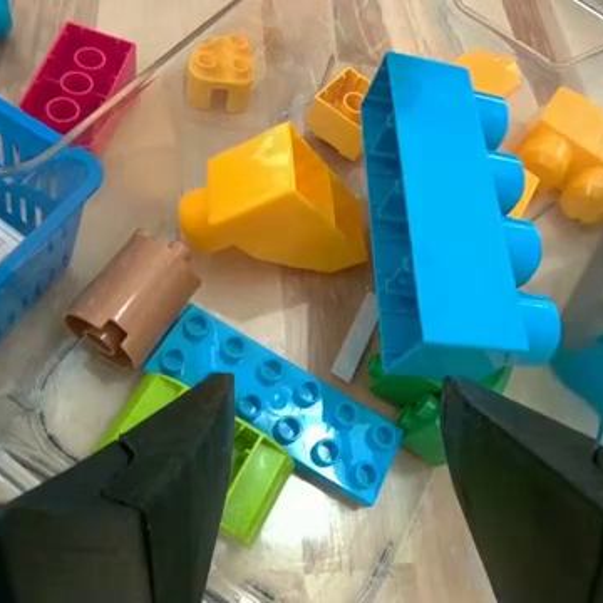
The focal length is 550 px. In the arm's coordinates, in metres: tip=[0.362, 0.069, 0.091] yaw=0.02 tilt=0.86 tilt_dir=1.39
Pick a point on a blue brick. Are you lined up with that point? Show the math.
Blue brick: pixel (339, 438)
Spot straight below the gripper: (264, 472)
Error right in the image ≈ 0.030 m
Error up in the image ≈ 0.016 m
Image right, in the arm's axes = (cos(yaw), sin(yaw)) = (cos(0.02), sin(0.02)) = (1.000, 0.020)
Image up, in the arm's axes = (-sin(yaw), cos(yaw)) = (-0.020, 1.000)
Move = error right × image right + error up × image up = 0.030 × (1.000, 0.020) + 0.016 × (-0.020, 1.000) = (0.030, 0.017) m
Goal = tip + move = (0.362, 0.069) + (0.030, 0.017) = (0.392, 0.086) m
Length of the move = √(0.030² + 0.017²) = 0.034 m
Lined up (within 0.02 m)? 0.034 ≥ 0.02, so no
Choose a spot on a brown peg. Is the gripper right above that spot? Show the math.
Brown peg: pixel (129, 304)
Spot straight below the gripper: (264, 472)
Error right in the image ≈ -0.049 m
Error up in the image ≈ 0.052 m
Image right, in the arm's axes = (cos(yaw), sin(yaw)) = (cos(0.02), sin(0.02)) = (1.000, 0.020)
Image up, in the arm's axes = (-sin(yaw), cos(yaw)) = (-0.020, 1.000)
Move = error right × image right + error up × image up = -0.049 × (1.000, 0.020) + 0.052 × (-0.020, 1.000) = (-0.050, 0.051) m
Goal = tip + move = (0.362, 0.069) + (-0.050, 0.051) = (0.312, 0.120) m
Length of the move = √((-0.050)² + 0.051²) = 0.071 m
Lined up (within 0.02 m)? 0.071 ≥ 0.02, so no
